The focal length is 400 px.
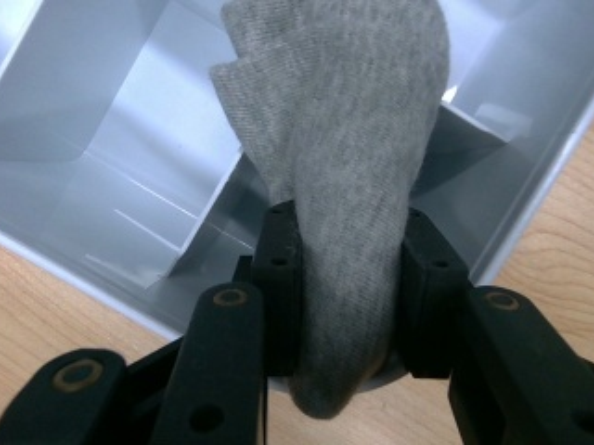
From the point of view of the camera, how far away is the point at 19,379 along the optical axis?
16.9 centimetres

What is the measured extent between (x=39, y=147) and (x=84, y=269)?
0.067 m

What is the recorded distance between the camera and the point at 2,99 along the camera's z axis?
108 mm

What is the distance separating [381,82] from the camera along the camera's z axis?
78 millimetres

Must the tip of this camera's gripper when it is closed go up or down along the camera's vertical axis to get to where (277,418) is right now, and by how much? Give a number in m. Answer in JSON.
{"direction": "down", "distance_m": 0.076}

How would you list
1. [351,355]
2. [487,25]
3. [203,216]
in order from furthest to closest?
[487,25] → [203,216] → [351,355]

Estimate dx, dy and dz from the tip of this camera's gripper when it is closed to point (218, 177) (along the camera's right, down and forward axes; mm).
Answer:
(-43, -24, 46)

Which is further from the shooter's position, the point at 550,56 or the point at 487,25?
the point at 487,25

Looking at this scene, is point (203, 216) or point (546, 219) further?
point (546, 219)

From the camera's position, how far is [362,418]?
16.9cm

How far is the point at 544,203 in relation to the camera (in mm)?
161

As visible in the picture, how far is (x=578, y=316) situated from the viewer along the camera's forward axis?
165mm

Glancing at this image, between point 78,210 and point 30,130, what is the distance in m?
0.030

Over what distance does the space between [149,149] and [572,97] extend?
0.451ft

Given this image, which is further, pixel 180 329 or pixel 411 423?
pixel 411 423

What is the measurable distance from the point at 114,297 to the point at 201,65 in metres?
0.103

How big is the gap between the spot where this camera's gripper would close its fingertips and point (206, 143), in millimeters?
75

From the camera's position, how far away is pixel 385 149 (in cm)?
7.8

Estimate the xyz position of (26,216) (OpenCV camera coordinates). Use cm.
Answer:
(-6.3, -0.2, 9.6)

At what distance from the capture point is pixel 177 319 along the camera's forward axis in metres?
0.089

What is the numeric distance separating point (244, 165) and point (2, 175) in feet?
0.219

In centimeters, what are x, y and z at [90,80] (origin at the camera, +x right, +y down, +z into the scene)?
(-6.9, -4.8, 13.6)

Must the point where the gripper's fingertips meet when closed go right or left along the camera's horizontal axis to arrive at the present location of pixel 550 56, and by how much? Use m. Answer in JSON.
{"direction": "right", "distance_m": 0.059}

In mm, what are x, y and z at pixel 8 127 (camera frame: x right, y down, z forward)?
(-80, -27, 114)

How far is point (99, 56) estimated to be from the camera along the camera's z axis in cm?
13.4

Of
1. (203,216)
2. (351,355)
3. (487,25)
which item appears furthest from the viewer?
(487,25)

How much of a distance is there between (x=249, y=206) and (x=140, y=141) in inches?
1.93
